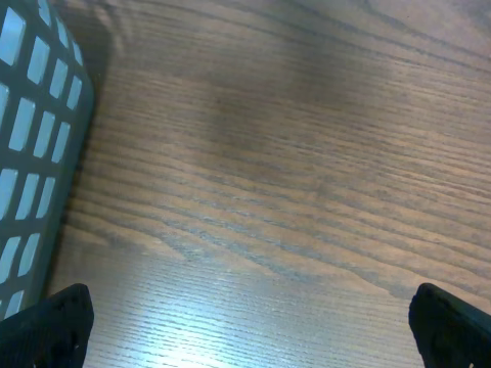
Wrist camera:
* **sideways move to the grey basket at pixel (7, 87):** Left by 10.9 cm.
* **end effector to the grey basket at pixel (7, 87) axial:** 8.2 cm.
